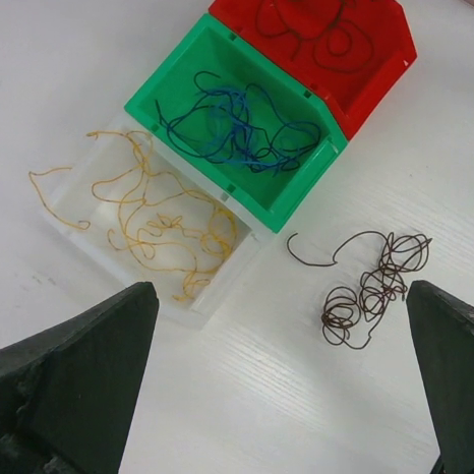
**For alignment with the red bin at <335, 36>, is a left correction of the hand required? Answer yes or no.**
no

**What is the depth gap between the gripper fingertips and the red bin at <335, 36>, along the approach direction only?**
Moving straight along its axis, the tool tip reaches the level of the red bin at <335, 36> after 39.6 cm.

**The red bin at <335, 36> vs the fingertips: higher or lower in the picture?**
In the picture, the red bin at <335, 36> appears higher than the fingertips.

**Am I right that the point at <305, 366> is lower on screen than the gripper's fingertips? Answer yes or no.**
Yes.

